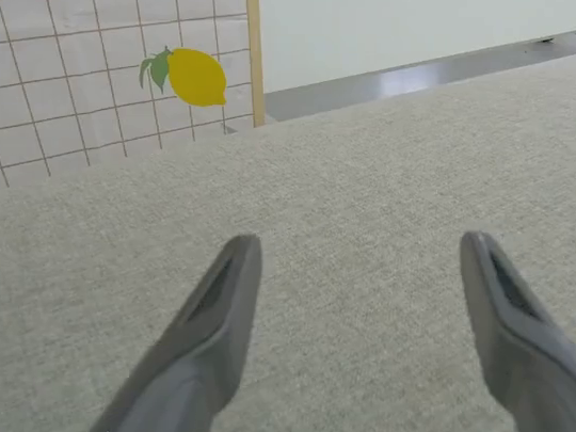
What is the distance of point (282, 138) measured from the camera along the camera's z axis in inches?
10.27

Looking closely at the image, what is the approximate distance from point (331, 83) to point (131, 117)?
0.485 m

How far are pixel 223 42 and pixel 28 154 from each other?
0.951 ft

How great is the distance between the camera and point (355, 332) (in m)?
0.136

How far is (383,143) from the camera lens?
0.800 feet

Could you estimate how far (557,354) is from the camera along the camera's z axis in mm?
79

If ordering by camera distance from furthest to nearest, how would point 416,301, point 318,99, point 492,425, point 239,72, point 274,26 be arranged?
1. point 318,99
2. point 274,26
3. point 239,72
4. point 416,301
5. point 492,425

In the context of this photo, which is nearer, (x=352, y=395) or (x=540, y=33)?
(x=352, y=395)

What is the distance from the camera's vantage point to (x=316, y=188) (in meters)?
0.210

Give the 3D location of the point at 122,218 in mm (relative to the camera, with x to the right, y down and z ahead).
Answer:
(-66, 1, 217)

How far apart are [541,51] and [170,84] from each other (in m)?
1.123

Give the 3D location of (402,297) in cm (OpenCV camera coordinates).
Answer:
(3.3, 2.3, 14.8)

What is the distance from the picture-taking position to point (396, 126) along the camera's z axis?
264 mm

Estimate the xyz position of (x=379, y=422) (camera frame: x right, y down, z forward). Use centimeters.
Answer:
(2.0, 4.5, 11.3)

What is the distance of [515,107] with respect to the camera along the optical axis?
0.285m

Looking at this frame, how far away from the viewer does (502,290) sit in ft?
0.311

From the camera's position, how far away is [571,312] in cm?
14.3

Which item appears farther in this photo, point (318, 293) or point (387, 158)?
point (387, 158)

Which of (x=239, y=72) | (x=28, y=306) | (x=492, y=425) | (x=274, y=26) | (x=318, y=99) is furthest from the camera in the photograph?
(x=318, y=99)

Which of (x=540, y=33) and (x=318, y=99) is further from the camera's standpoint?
(x=540, y=33)

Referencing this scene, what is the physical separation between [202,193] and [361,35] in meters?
0.916

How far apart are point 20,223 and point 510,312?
19.2cm

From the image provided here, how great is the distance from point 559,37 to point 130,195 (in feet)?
5.003
